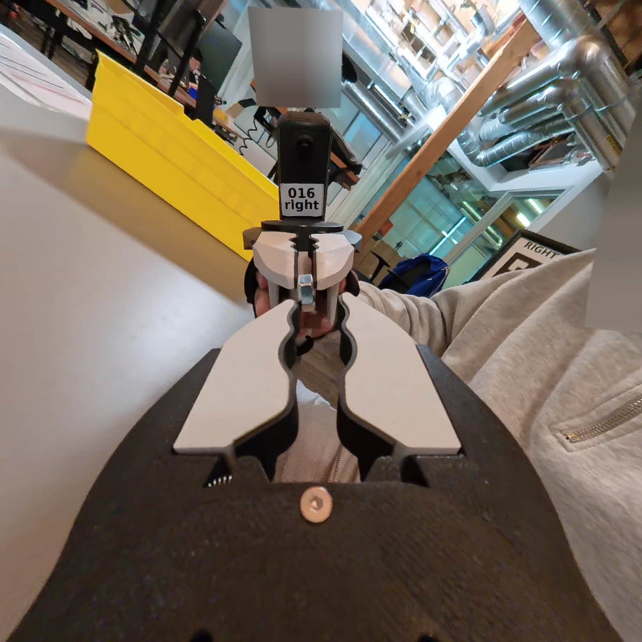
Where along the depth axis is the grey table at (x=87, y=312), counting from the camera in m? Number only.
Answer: 0.173
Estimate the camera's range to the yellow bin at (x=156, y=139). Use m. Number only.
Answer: 0.345
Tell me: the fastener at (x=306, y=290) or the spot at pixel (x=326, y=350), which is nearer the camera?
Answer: fastener at (x=306, y=290)
